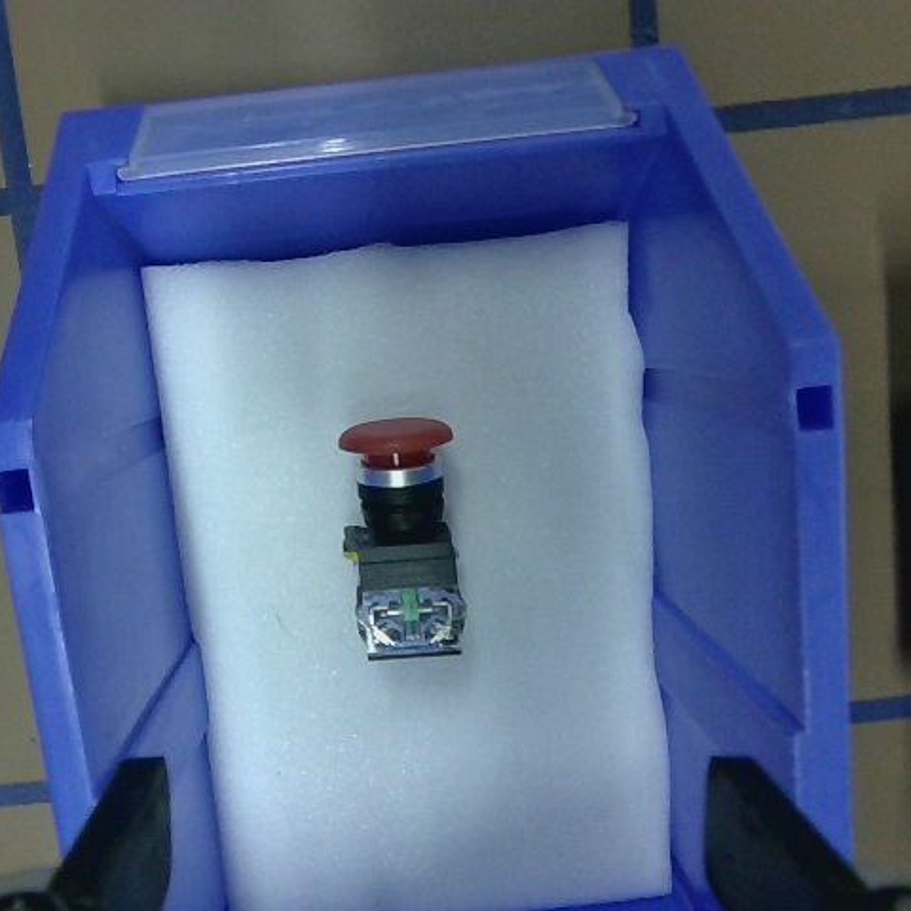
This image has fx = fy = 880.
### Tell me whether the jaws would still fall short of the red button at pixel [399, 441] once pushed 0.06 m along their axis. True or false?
true

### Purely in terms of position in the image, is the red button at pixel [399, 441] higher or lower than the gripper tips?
higher

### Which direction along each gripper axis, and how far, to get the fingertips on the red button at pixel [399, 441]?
0.006 m to the left, 0.049 m up, 0.126 m forward

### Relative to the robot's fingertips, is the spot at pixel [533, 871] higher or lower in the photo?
lower

